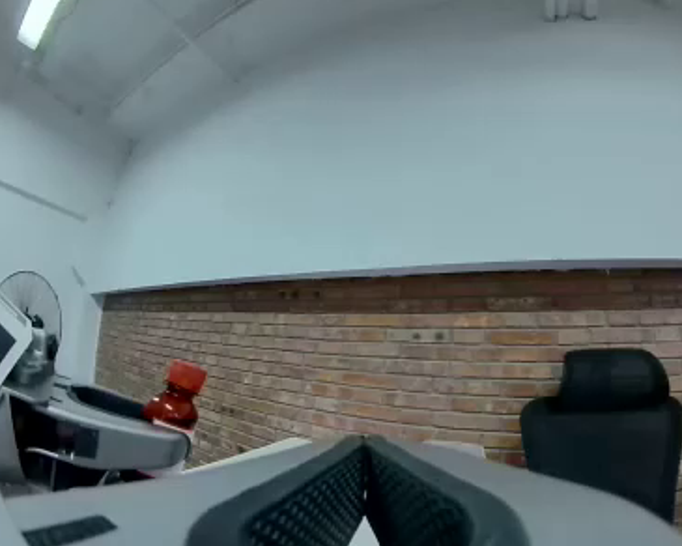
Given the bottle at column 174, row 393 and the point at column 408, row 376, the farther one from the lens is the point at column 408, row 376.
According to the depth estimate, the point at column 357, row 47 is 51.6 inches from the camera.
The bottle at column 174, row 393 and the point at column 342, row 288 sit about 37.3 inches from each other.
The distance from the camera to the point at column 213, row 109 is 70.6 inches.
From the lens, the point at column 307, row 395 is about 42.3 inches away.
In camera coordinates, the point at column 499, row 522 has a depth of 1.7 inches.
